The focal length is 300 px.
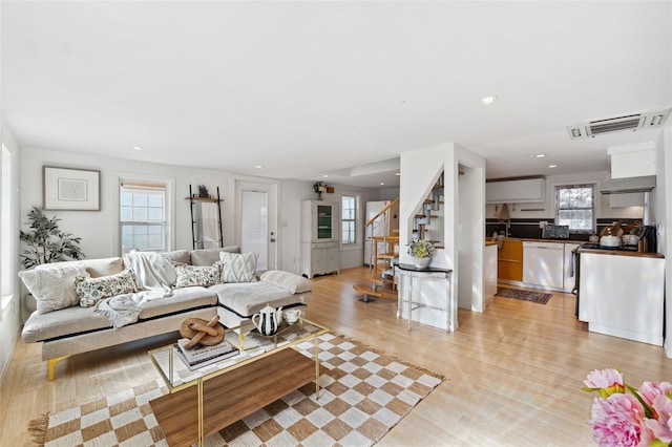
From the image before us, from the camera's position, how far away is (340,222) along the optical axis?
746 cm

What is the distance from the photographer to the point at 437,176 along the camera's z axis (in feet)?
11.9

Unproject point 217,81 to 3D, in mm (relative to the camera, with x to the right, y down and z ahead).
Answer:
(-758, -913, 1898)

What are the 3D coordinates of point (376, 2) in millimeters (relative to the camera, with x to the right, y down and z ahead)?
(166, -906, 1213)

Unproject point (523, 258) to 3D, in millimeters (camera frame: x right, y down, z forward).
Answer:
(3552, 667, 5605)

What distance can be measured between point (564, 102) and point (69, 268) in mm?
4712

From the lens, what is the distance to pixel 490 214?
6449 mm

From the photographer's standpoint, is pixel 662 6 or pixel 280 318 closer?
pixel 662 6

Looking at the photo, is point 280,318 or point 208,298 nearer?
point 280,318

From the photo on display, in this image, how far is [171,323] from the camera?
3.08 m

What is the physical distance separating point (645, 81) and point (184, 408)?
11.6 feet

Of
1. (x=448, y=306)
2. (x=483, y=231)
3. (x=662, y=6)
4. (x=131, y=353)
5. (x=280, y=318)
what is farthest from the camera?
(x=483, y=231)

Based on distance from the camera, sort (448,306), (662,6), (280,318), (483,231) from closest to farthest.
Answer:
(662,6) < (280,318) < (448,306) < (483,231)

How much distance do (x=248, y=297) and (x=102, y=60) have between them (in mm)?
2389

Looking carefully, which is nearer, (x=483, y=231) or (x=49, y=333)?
(x=49, y=333)

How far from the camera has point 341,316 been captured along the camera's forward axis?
3945 millimetres

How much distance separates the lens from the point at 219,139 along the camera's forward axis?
10.6 ft

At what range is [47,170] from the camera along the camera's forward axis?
367 centimetres

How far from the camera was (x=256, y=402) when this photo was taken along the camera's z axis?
1.82 metres

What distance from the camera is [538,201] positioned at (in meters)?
5.86

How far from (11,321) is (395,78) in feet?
13.8

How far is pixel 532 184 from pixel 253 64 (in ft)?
19.4

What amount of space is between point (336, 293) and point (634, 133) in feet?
14.3
